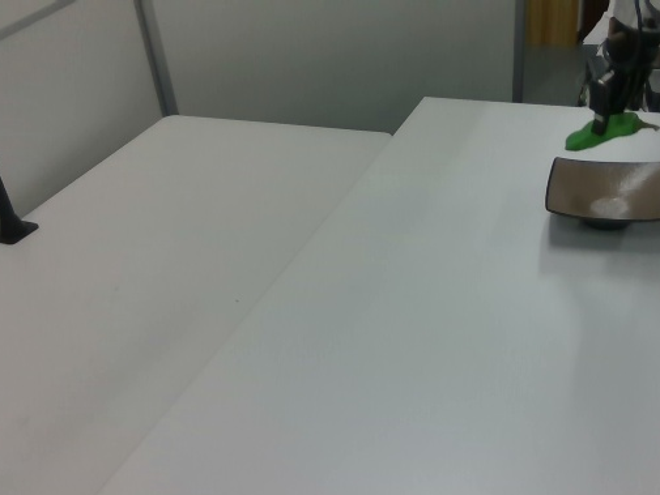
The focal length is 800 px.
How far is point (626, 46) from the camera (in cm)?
117.9
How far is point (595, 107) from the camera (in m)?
1.247
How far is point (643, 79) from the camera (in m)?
1.276
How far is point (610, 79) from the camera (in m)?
1.213
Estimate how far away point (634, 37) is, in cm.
116.7
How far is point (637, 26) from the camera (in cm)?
114.9
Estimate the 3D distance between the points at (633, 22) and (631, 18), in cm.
0.6
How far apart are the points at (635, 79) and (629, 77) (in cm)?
2.5
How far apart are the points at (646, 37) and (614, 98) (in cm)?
10.2
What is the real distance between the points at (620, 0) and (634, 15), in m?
0.034
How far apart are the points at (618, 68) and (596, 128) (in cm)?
10.7
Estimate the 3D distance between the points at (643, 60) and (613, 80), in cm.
5.0
